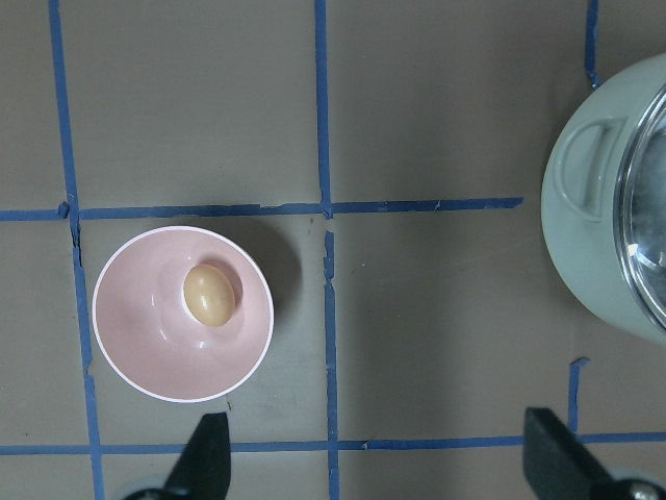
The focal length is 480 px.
* **pixel 167,63 observed depth:** 435 millimetres
* **estimated depth of pixel 590,419:** 478 millimetres
* **camera depth of pixel 184,256:** 448 millimetres
* **pixel 541,443 range from camera:** 133 millimetres
* **depth reading for pixel 28,298:** 465 millimetres
* **depth to pixel 139,423:** 482 millimetres
